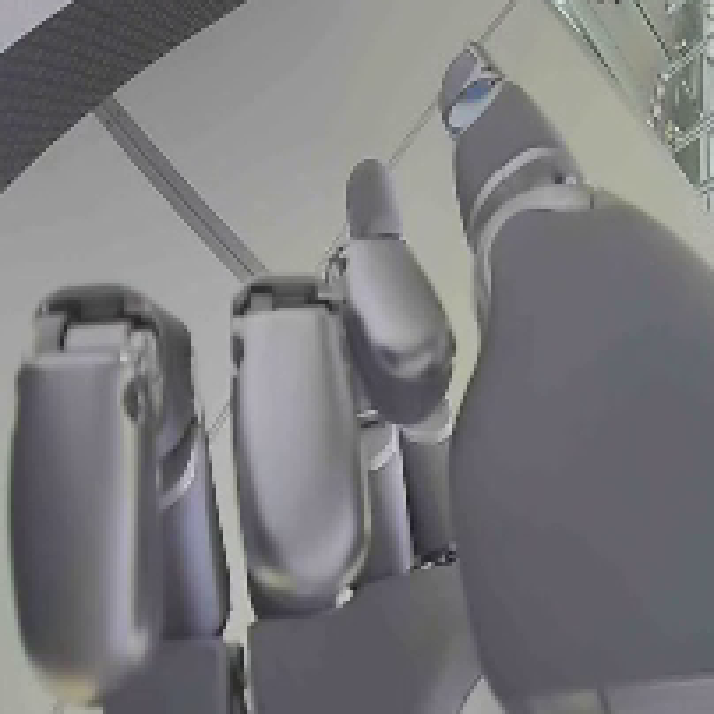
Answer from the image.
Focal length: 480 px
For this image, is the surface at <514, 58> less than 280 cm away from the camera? yep
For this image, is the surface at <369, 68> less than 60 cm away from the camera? nope
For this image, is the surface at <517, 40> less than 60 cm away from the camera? nope
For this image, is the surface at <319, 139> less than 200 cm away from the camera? yep
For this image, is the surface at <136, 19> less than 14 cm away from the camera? nope
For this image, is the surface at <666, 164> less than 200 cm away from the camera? yep
